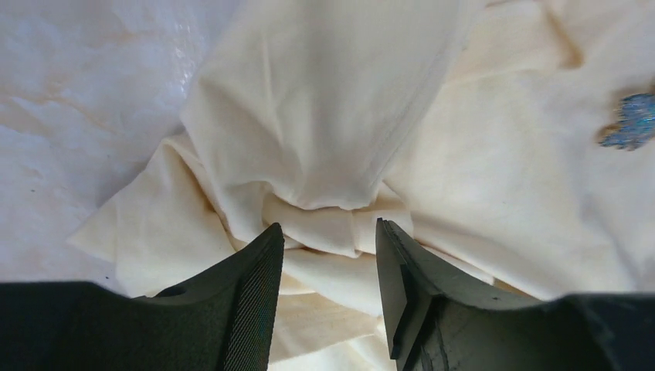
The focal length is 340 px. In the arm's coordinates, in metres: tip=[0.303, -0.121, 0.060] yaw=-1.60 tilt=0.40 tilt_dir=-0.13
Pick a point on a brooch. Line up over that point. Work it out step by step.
Brooch: at (626, 134)
Going straight down, the gripper lands at: (331, 204)
Error right in the image ≈ 0.154 m
Error up in the image ≈ 0.031 m
Image right, in the arm's axes = (cos(yaw), sin(yaw)) = (cos(-1.60), sin(-1.60)) = (-0.029, -1.000)
Image up, in the arm's axes = (-sin(yaw), cos(yaw)) = (1.000, -0.029)
Move = error right × image right + error up × image up = 0.154 × (-0.029, -1.000) + 0.031 × (1.000, -0.029) = (0.027, -0.155) m
Goal = tip + move = (0.303, -0.121) + (0.027, -0.155) = (0.330, -0.276) m
Distance to move = √(0.027² + (-0.155)²) = 0.157 m
Lined up before moving (within 0.02 m)? 0.157 ≥ 0.02, so no
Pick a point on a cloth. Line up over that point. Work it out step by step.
Cloth: at (326, 144)
Going straight down, the gripper lands at: (331, 204)
Error right in the image ≈ -0.002 m
Error up in the image ≈ 0.029 m
Image right, in the arm's axes = (cos(yaw), sin(yaw)) = (cos(-1.60), sin(-1.60)) = (-0.029, -1.000)
Image up, in the arm's axes = (-sin(yaw), cos(yaw)) = (1.000, -0.029)
Move = error right × image right + error up × image up = -0.002 × (-0.029, -1.000) + 0.029 × (1.000, -0.029) = (0.029, 0.001) m
Goal = tip + move = (0.303, -0.121) + (0.029, 0.001) = (0.332, -0.120) m
Distance to move = √(0.029² + 0.001²) = 0.029 m
Lined up before moving (within 0.02 m)? 0.029 ≥ 0.02, so no
